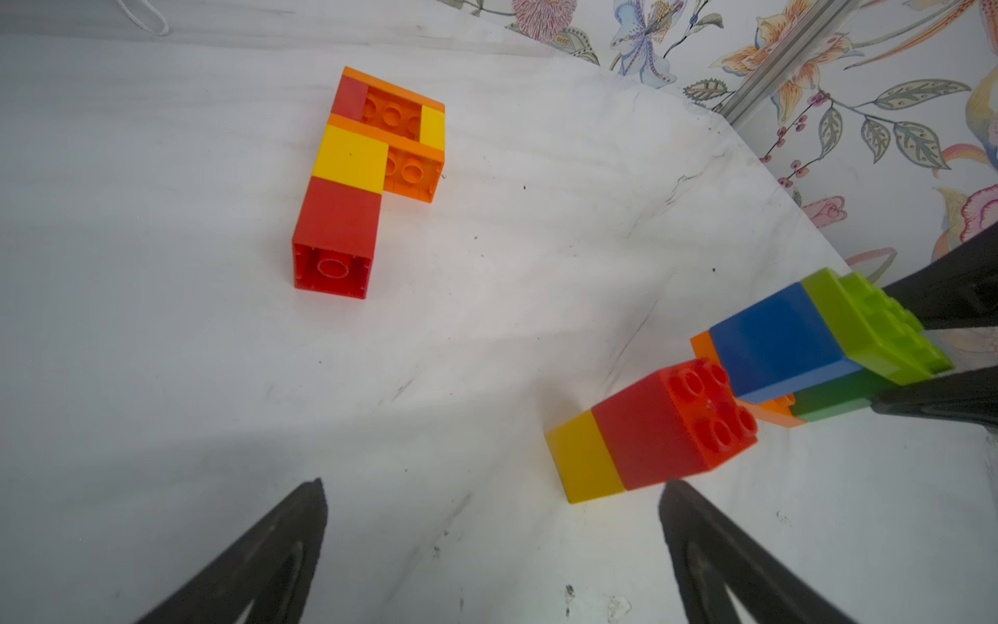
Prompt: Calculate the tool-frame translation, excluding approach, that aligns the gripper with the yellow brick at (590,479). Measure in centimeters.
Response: right: 4.1, down: 4.3

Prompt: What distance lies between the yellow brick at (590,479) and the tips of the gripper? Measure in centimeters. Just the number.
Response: 7.2

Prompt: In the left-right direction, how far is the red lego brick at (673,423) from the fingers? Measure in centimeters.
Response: right: 6.0

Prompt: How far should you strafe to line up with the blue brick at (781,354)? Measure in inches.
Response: right: 4.1

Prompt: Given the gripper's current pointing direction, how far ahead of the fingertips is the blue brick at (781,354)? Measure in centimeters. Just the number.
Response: 4.4

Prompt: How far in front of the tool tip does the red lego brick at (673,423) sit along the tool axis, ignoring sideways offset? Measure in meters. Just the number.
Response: 0.025

